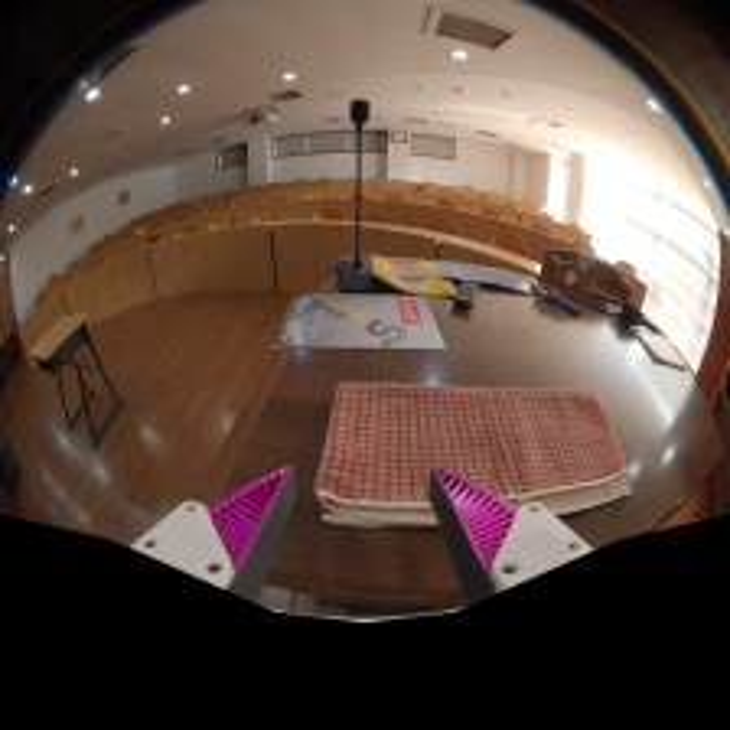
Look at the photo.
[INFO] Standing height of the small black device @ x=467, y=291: 1.7 centimetres.
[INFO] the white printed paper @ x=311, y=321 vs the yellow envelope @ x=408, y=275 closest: The white printed paper.
